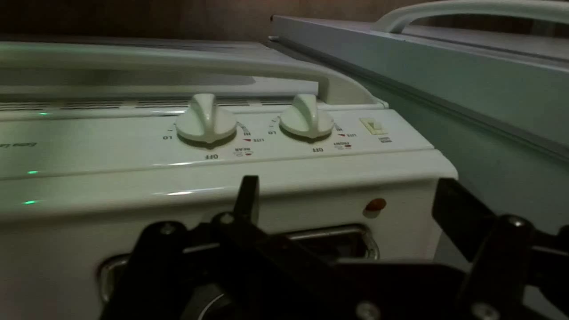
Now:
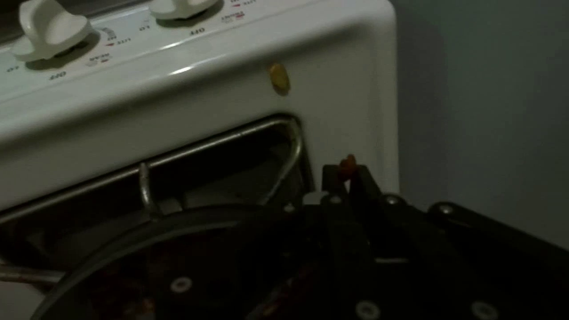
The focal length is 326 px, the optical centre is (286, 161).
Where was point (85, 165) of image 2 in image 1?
hidden
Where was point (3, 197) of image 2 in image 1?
hidden
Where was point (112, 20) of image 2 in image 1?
[240, 116]
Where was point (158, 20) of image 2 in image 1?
[283, 130]
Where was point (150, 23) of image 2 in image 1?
[275, 129]
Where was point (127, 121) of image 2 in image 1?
[262, 207]
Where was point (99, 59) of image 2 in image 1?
[243, 152]
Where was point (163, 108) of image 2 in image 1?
[290, 203]
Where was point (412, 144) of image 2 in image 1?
hidden
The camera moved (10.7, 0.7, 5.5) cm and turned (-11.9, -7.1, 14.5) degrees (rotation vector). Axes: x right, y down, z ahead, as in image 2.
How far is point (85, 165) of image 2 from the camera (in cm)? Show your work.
Match in image 1: hidden, so can't triangulate
Depth ~ 19.7 cm
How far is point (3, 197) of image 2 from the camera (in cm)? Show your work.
Match in image 1: hidden, so can't triangulate
Depth ~ 19.3 cm
